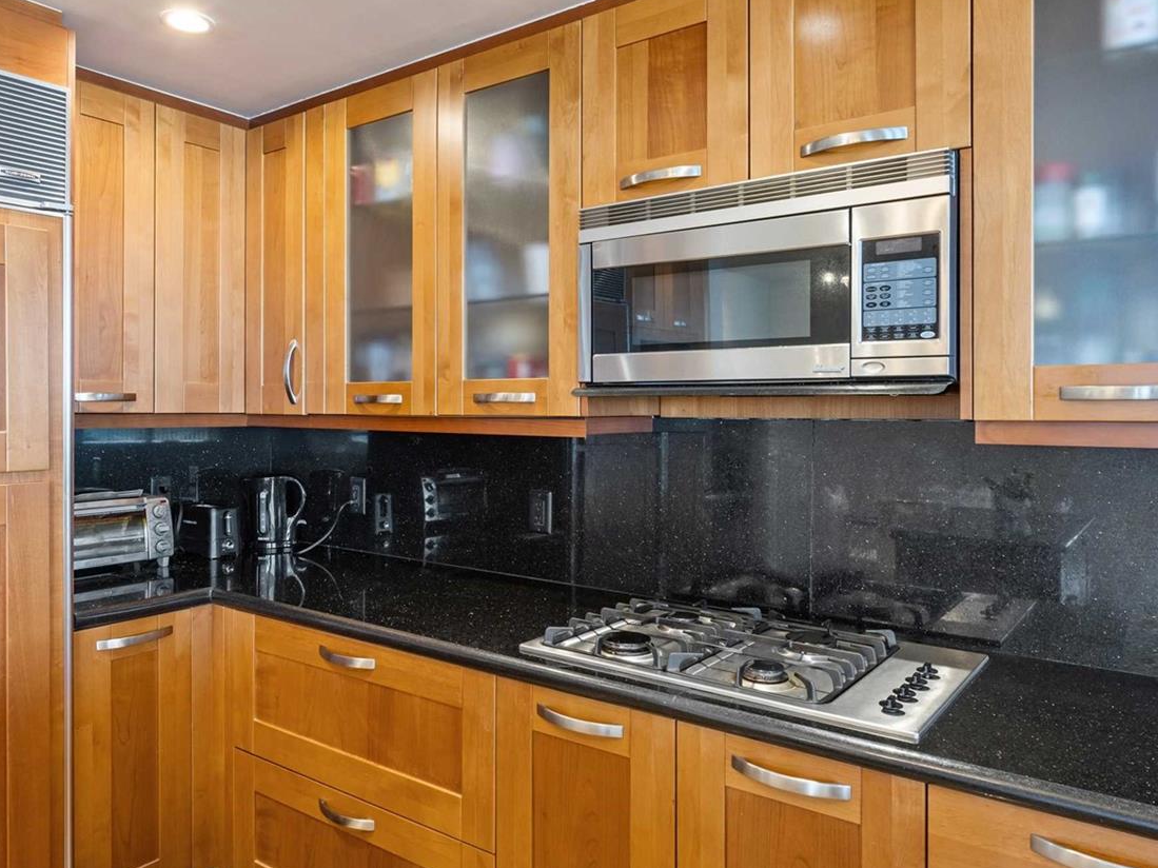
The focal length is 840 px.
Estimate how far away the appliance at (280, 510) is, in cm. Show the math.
Edges: (276, 475), (276, 553)
Actual size ≈ 27.0 cm
Size in pixels = 553 - 475 = 78 px
Depth = focal length × actual size / size in pixels = 840 × 27.0 / 78 = 290.8 cm
